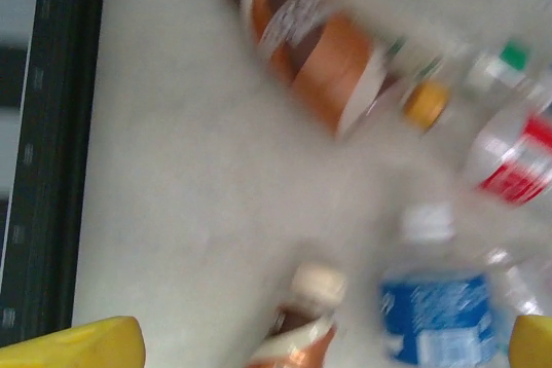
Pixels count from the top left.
**Question:** to point at the brown Nescafe bottle at (332, 65) how must the gripper move in left right and up down
Measure in centimeters.
**Answer:** Correction is 0.5 cm to the right and 3.5 cm up.

**Question:** whats the distance to the red-and-white label at (530, 168) from the gripper fingers
Measure in centimeters.
**Answer:** Roughly 19.6 cm.

**Question:** How much farther forward along the gripper's pointing direction is the brown Nescafe bottle at (332, 65) than the fingertips (centimeters)?
**Answer:** 15.7 cm from the fingertips.

